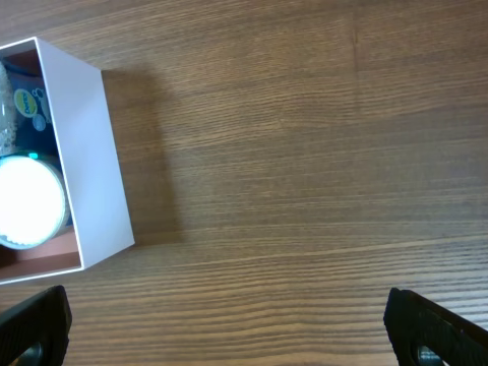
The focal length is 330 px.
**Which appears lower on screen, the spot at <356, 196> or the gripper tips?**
The gripper tips

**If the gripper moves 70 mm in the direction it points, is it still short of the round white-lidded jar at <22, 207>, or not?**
Yes

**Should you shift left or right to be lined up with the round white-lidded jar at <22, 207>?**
Left

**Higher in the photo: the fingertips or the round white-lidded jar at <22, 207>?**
The round white-lidded jar at <22, 207>

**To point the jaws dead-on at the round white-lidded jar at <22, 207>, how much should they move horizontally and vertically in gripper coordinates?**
Left: 185 mm and down: 67 mm

